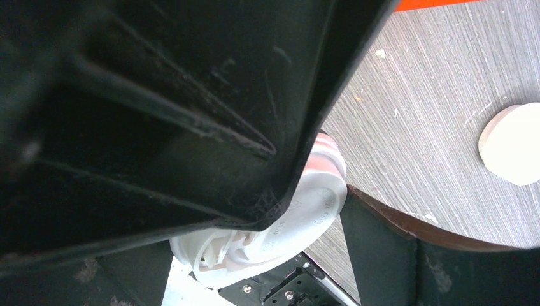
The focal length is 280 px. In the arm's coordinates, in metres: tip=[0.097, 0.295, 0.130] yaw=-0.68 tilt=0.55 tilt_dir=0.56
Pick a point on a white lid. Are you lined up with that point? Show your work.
White lid: at (509, 143)
Spot straight below the gripper: (261, 189)
Error right in the image ~ 0.287 m
Error up in the image ~ -0.020 m, after correcting for the viewing angle (in raw pixels, the point is above the landing spot)
Image right, in the arm's axes = (cos(yaw), sin(yaw)) = (cos(-0.68), sin(-0.68)) = (0.778, -0.629)
Image up, in the arm's axes = (-sin(yaw), cos(yaw)) = (0.629, 0.778)
Move = error right * image right + error up * image up = 0.287 * (0.778, -0.629) + (-0.020) * (0.629, 0.778) = (0.211, -0.196) m
New position = tip + move = (0.097, 0.295) + (0.211, -0.196) = (0.308, 0.099) m
Distance to move = sqrt(0.211**2 + (-0.196)**2) = 0.288 m
Lined up (within 0.02 m)? 0.288 >= 0.02, so no
